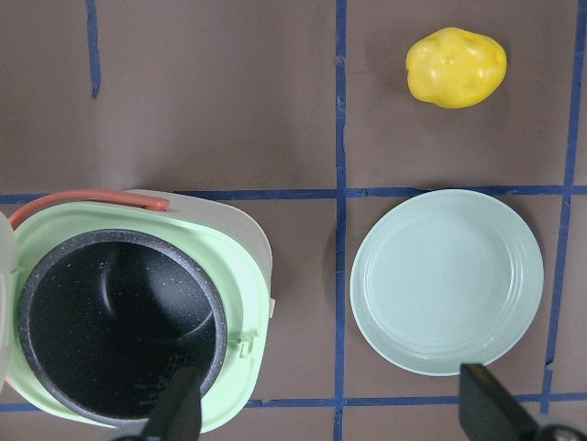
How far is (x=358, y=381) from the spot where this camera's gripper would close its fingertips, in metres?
0.35

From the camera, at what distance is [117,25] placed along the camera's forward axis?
0.42 metres

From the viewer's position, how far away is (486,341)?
1.518ft

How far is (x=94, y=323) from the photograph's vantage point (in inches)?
14.66

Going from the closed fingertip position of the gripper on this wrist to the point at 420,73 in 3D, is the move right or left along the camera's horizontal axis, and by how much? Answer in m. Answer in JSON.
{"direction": "right", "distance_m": 0.102}

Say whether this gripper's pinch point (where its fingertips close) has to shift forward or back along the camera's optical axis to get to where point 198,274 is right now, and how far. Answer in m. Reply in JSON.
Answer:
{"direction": "forward", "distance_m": 0.111}

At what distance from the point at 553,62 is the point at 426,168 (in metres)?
0.16

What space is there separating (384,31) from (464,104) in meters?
0.11

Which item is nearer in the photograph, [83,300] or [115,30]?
[83,300]

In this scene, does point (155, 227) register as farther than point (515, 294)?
No

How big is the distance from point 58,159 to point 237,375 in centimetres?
30.4

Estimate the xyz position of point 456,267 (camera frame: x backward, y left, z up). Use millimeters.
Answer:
(-454, -171, -50)

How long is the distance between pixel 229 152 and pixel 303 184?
0.08 m

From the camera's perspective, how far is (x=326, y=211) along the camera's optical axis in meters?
0.45

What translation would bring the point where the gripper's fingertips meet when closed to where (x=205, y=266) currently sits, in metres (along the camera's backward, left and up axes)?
(-0.112, 0.069, 0.028)

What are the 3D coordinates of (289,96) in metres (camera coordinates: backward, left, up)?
(-0.429, 0.006, 0.125)

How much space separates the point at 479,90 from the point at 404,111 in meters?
0.07

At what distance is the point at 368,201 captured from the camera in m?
0.45

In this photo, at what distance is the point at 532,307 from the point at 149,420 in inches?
17.54

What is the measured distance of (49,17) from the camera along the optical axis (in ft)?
1.36

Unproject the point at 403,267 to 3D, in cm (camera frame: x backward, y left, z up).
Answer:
(-45.2, -11.4, -5.0)

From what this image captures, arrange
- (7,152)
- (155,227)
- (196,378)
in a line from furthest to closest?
(7,152)
(155,227)
(196,378)

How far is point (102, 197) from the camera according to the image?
0.969 ft

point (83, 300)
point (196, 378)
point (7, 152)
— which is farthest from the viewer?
point (7, 152)

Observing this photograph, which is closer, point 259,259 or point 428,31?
point 259,259

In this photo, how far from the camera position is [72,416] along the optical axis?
29.8 cm

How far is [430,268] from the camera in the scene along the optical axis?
1.489ft
